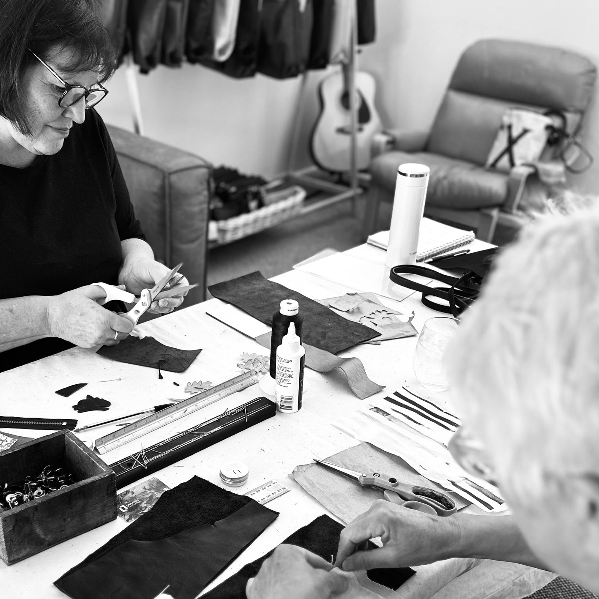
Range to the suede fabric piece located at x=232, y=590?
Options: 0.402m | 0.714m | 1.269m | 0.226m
1.269m
